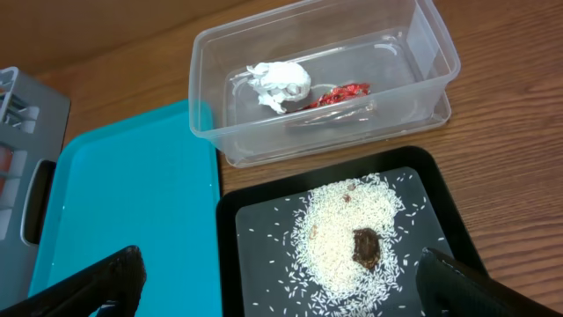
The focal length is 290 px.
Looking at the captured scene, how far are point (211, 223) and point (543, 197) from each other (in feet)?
1.330

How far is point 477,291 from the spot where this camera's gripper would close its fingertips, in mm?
55

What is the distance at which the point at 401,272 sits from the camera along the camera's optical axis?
0.320 metres

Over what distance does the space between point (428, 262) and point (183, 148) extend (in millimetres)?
440

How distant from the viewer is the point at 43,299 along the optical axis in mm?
60

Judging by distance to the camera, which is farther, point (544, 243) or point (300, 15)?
point (300, 15)

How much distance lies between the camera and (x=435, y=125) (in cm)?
37.9

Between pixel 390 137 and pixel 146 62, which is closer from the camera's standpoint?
pixel 390 137

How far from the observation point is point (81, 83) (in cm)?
62.8

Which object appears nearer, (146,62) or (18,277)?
(18,277)

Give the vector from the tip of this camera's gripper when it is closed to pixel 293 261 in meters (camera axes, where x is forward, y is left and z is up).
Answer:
(0.260, -0.018, -0.094)

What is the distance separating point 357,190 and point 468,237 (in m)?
0.129

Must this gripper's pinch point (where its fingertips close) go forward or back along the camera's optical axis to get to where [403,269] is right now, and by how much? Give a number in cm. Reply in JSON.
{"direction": "forward", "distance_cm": 22.7}

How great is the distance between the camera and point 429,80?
0.996ft

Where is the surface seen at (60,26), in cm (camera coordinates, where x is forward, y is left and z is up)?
(58.6, 45.4, 27.1)

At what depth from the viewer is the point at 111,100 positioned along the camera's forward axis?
1.888 feet

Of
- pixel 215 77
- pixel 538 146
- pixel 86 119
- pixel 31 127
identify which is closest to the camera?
pixel 538 146

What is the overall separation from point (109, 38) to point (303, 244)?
2.014 ft

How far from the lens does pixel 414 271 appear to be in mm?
318

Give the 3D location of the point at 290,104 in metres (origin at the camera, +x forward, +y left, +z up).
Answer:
(0.440, -0.018, 0.082)

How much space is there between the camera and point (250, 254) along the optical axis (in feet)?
1.222

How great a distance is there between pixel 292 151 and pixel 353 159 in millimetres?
94

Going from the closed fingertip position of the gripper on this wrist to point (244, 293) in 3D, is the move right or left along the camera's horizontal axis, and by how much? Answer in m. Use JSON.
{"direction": "left", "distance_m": 0.042}

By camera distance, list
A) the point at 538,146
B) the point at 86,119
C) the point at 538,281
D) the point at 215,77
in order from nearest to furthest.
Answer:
the point at 538,281 → the point at 538,146 → the point at 215,77 → the point at 86,119

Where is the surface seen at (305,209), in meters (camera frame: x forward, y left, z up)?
(0.379, -0.035, -0.068)

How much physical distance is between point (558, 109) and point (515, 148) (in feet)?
0.253

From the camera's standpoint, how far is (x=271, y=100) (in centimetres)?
43.9
